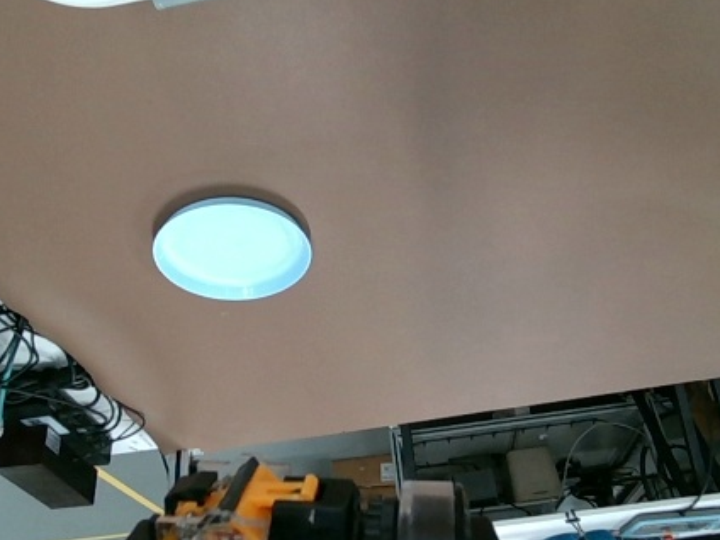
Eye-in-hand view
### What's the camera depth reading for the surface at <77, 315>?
The surface at <77, 315> sits about 89.0 cm away.

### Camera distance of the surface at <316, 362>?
Roughly 105.7 cm.

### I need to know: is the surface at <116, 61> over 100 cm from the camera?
nope

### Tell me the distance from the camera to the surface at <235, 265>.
Estimated at 82.4 cm.

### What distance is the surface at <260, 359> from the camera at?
I'd say 103.6 cm.

